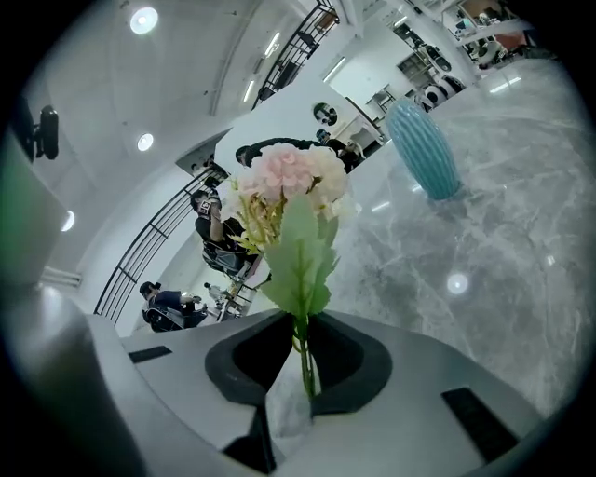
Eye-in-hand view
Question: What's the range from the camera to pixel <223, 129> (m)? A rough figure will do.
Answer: 4.91 metres

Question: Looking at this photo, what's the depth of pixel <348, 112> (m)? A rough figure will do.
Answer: 2.13 metres

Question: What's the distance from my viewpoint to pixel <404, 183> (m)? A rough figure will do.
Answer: 0.21 metres

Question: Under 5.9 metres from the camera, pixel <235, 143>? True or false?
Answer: True

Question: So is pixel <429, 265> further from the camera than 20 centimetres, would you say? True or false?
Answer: False

